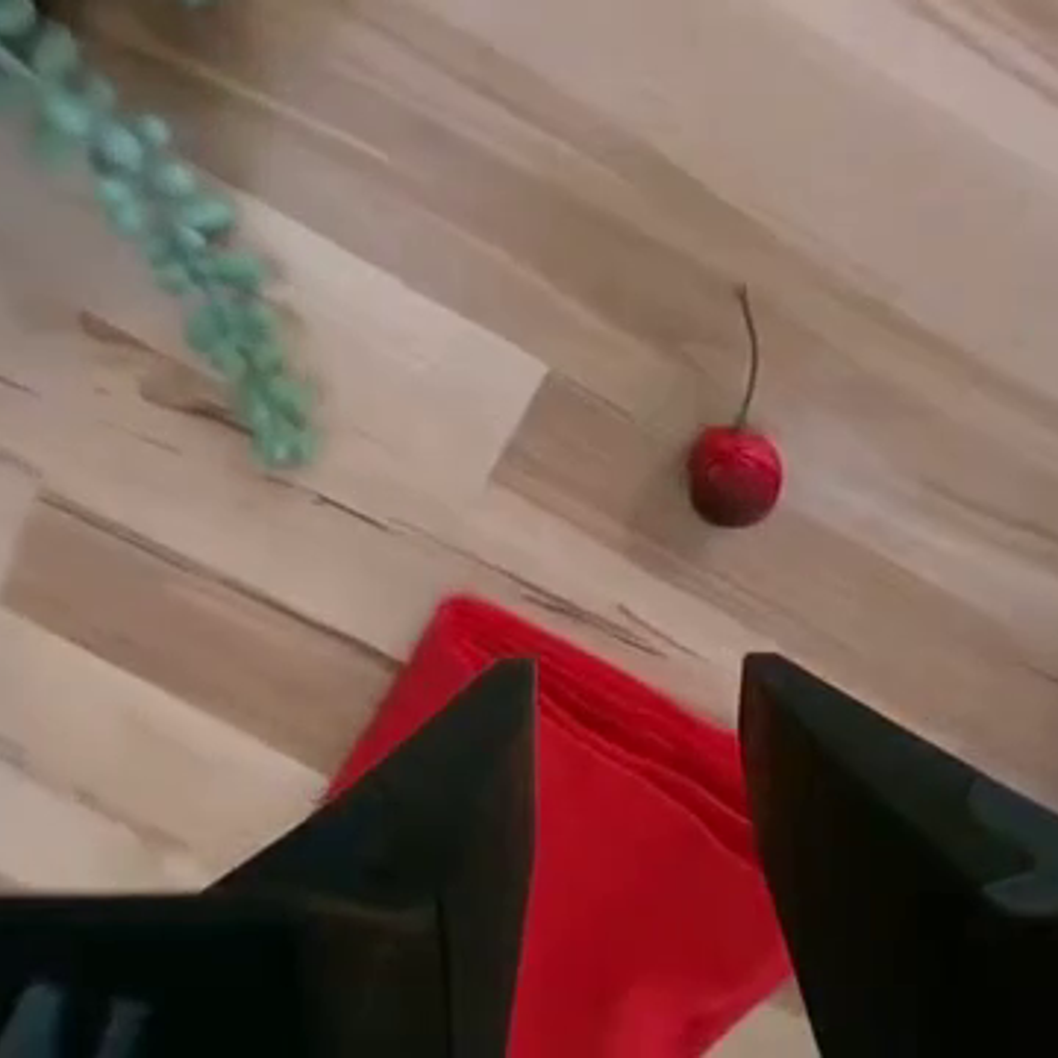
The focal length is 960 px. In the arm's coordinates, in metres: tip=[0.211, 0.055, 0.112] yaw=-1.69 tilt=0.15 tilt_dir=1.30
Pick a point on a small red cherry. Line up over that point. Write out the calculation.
Small red cherry: at (736, 474)
Going straight down, the gripper lands at: (685, 444)
Gap right in the image ≈ 0.012 m
Gap up in the image ≈ -0.004 m
Image right, in the arm's axes = (cos(yaw), sin(yaw)) = (cos(-1.69), sin(-1.69)) = (-0.119, -0.993)
Image up, in the arm's axes = (-sin(yaw), cos(yaw)) = (0.993, -0.119)
Move = gap right × image right + gap up × image up = 0.012 × (-0.119, -0.993) + (-0.004) × (0.993, -0.119) = (-0.005, -0.011) m
New position = tip + move = (0.211, 0.055) + (-0.005, -0.011) = (0.206, 0.044) m
Length of the move = √((-0.005)² + (-0.011)²) = 0.012 m
Lined up before the move (within 0.02 m)? 0.012 < 0.02, so yes
